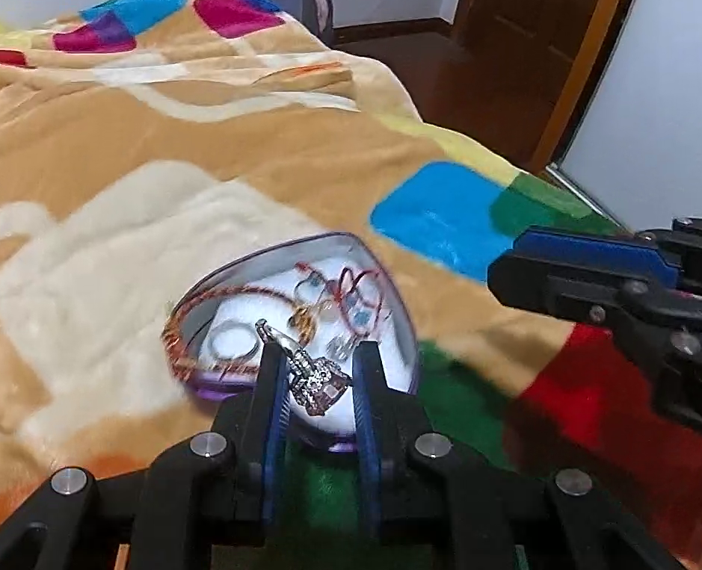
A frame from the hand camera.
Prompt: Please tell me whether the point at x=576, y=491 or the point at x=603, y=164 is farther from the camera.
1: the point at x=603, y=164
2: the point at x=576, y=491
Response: 1

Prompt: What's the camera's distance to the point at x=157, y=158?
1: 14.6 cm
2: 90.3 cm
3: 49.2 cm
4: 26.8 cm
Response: 4

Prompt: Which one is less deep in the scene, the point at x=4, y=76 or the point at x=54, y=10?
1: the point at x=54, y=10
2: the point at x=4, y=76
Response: 2

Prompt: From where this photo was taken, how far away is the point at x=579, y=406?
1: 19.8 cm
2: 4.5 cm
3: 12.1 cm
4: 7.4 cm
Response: 1

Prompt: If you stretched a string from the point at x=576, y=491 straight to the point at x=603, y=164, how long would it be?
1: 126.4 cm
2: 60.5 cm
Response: 1

